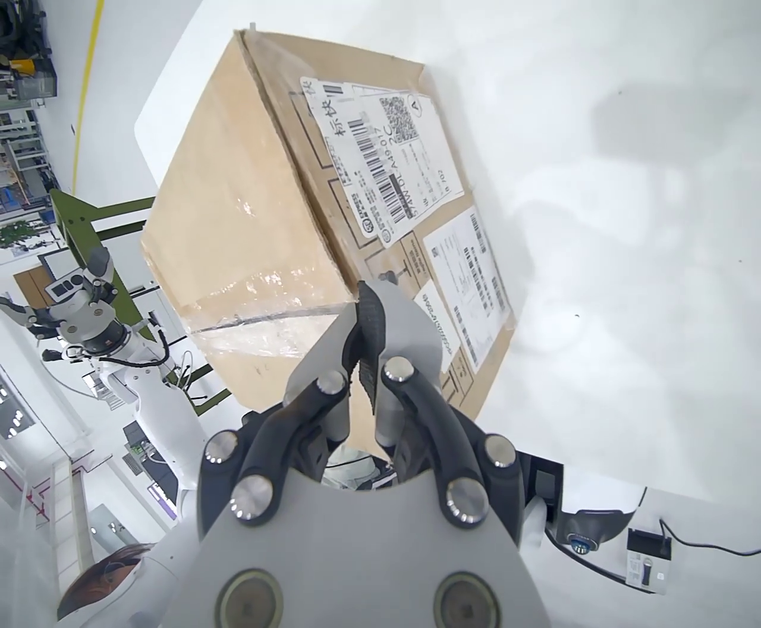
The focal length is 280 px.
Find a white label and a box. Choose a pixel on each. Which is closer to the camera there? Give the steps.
White label: at (458, 249), depth ≈ 20.2 cm
Box: at (299, 186), depth ≈ 11.8 cm
Compare the depths: 11.8 < 20.2
Closer to the camera: box
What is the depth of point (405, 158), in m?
0.168
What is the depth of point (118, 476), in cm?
437.7
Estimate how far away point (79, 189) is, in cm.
343.0
